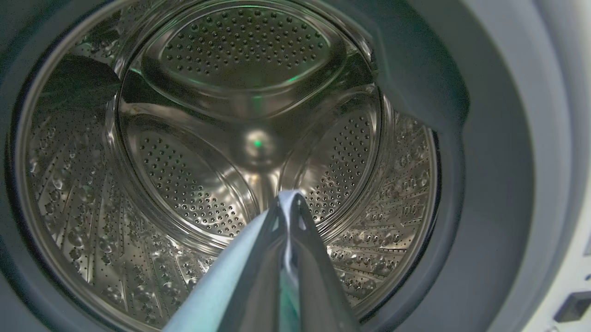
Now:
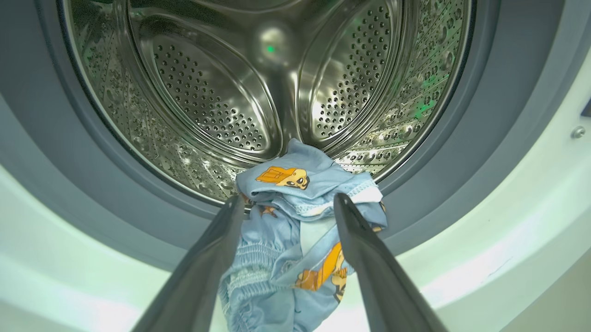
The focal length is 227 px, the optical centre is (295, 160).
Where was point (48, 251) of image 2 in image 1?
out of view
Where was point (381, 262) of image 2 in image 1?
on the gripper
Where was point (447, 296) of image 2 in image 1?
out of view
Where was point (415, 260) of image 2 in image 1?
out of view
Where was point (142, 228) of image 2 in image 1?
out of view
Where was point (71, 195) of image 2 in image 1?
out of view
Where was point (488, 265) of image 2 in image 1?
out of view
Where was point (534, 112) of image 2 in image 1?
out of view
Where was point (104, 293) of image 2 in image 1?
out of view
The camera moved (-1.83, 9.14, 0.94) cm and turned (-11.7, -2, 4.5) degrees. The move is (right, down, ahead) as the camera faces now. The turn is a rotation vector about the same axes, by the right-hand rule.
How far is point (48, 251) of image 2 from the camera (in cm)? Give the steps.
In image 1: out of view, so can't triangulate
Depth by eye ≈ 13.8 cm
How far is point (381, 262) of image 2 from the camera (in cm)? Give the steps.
In image 1: it moves with the camera, so can't triangulate
Depth by eye ≈ 6.6 cm
